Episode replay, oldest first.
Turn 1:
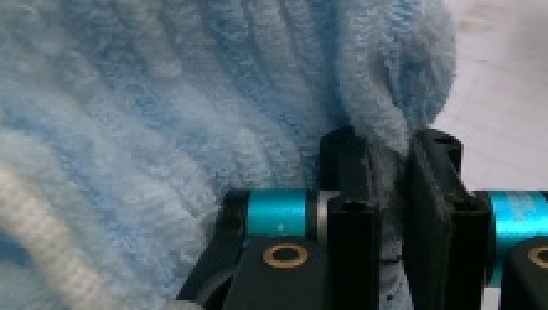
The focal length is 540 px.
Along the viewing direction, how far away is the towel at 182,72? 0.11m
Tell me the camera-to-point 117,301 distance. 0.09m
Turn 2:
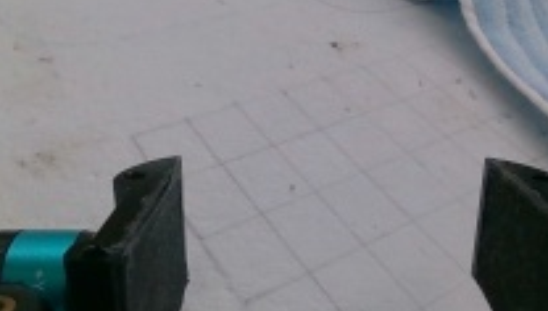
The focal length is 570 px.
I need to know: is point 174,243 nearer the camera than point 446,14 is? Yep
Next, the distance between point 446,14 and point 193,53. 0.13m
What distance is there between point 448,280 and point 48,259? 0.11m
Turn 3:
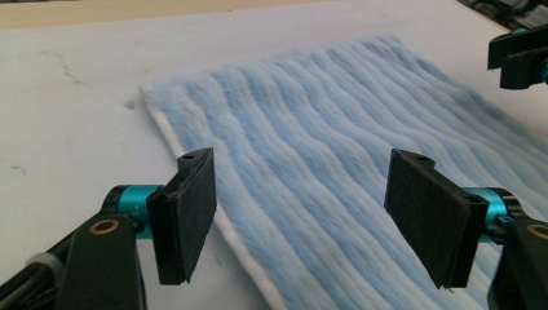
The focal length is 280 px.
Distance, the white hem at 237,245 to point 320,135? 0.09m
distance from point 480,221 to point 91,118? 0.18m
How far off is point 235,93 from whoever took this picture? 0.19m
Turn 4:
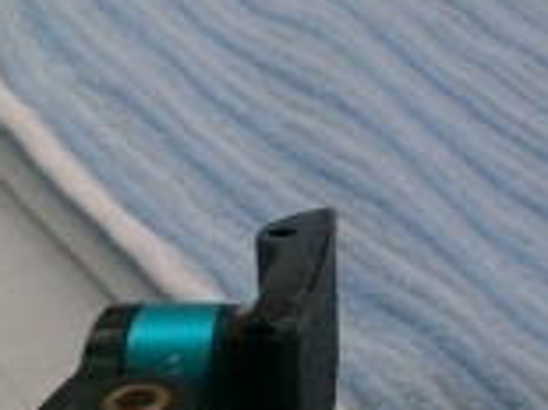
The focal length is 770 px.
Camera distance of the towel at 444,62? 0.23m
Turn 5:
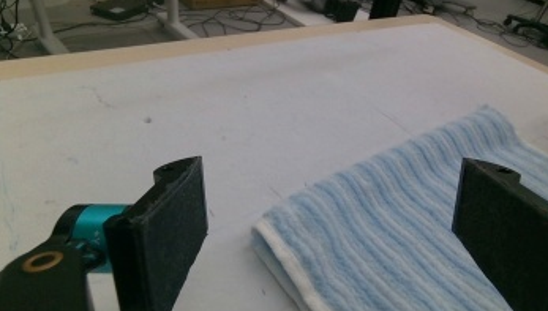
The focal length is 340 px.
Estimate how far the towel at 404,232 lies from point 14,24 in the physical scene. 1.92m
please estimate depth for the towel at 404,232 0.21m
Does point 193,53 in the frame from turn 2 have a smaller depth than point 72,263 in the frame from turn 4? Nope
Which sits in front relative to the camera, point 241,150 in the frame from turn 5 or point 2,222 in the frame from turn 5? Point 2,222 in the frame from turn 5
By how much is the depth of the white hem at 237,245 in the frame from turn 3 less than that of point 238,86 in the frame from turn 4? 0.08m
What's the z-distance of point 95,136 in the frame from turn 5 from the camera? 0.24m
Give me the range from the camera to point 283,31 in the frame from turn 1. 0.10m
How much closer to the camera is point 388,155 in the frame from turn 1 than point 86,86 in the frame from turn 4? 0.10m
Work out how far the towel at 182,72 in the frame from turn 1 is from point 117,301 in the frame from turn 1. 0.04m
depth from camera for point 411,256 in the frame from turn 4 0.17m
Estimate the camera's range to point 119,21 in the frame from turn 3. 0.22m
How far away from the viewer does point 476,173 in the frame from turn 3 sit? 0.19m
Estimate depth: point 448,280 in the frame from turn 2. 0.16m
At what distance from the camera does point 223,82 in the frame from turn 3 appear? 0.19m
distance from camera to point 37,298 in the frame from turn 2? 0.07m
